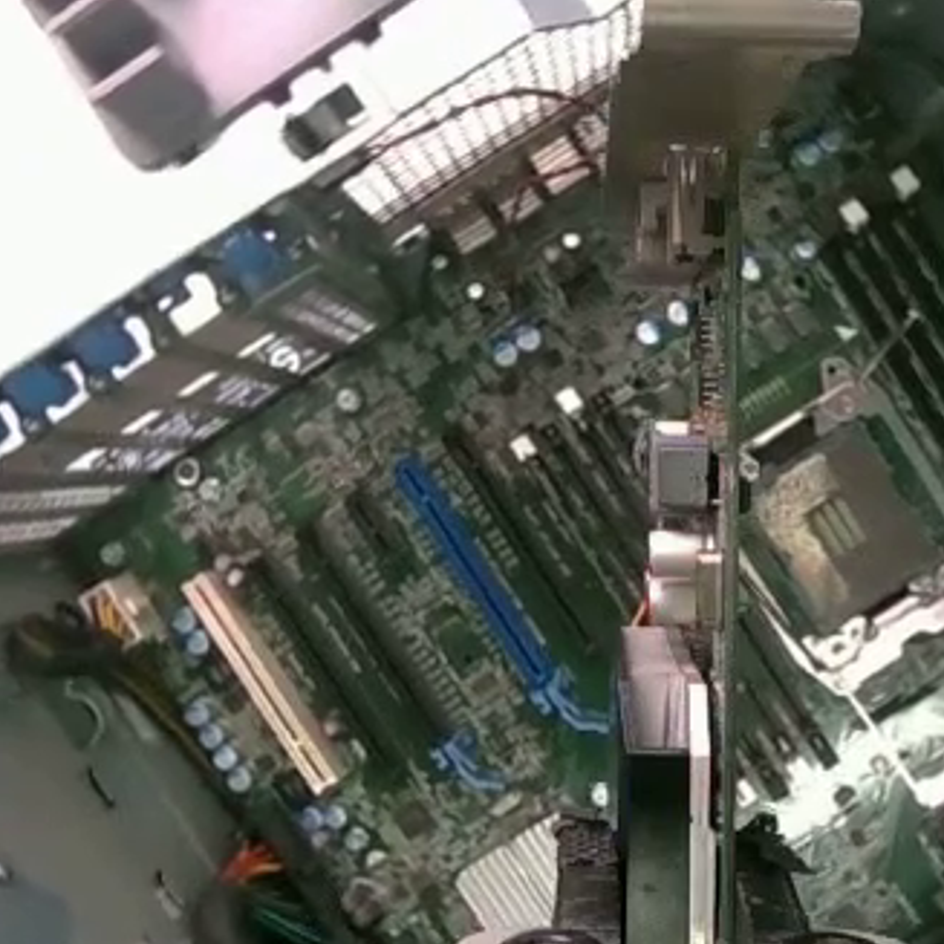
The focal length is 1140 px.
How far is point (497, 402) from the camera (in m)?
0.398
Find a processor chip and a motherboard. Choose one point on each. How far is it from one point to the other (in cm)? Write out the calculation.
Processor chip: pixel (835, 521), depth ~ 39.7 cm
Motherboard: pixel (379, 587), depth ~ 40.0 cm
Gap in the image plane ~ 16.1 cm
Depth gap = 40.0 - 39.7 = 0.3 cm
Total distance = sqrt(gap in the image plane**2 + depth gap**2) = sqrt(16.1**2 + 0.3**2) = 16.1 cm
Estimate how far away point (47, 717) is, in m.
0.344
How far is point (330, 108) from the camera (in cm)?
24.7
